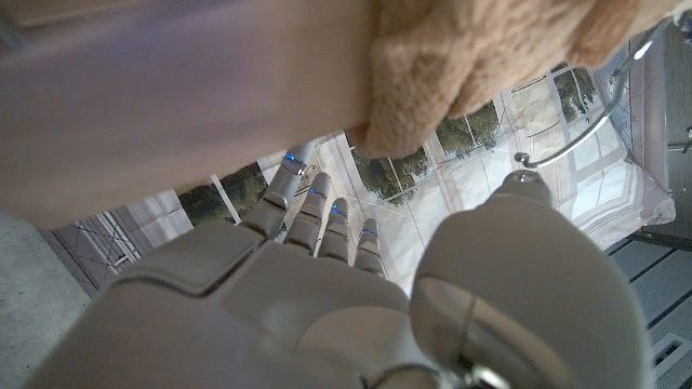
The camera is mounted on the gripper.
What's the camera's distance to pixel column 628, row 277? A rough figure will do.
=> ~151 cm.
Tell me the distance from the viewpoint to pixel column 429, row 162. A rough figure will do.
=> ~54 cm.
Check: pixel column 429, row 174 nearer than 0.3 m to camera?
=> No.
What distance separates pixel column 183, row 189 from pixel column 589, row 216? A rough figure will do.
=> ~104 cm.
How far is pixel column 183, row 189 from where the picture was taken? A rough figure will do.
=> ~47 cm.
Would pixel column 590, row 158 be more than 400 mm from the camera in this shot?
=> Yes.
